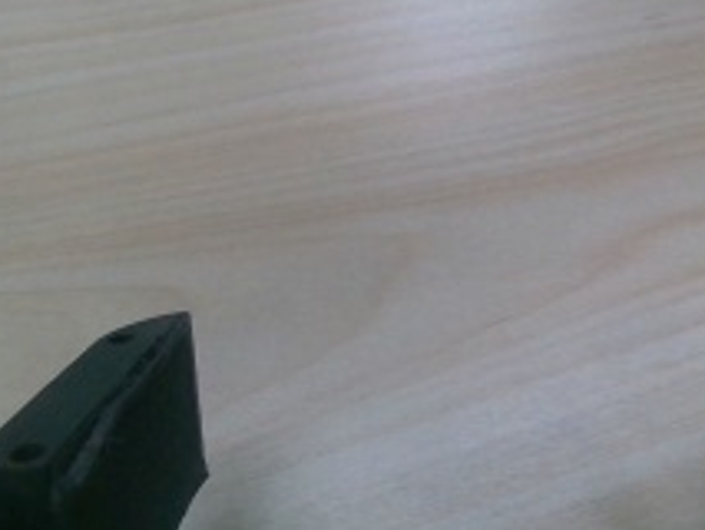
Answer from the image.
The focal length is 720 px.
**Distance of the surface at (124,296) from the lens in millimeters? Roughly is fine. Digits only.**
136

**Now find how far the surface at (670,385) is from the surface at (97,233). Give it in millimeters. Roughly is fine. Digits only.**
112

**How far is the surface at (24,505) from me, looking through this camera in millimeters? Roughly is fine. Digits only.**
64

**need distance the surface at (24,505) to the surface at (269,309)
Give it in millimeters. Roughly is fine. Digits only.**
73

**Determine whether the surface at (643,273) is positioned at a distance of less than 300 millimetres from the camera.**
yes

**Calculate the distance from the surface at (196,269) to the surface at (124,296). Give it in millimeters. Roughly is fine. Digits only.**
14

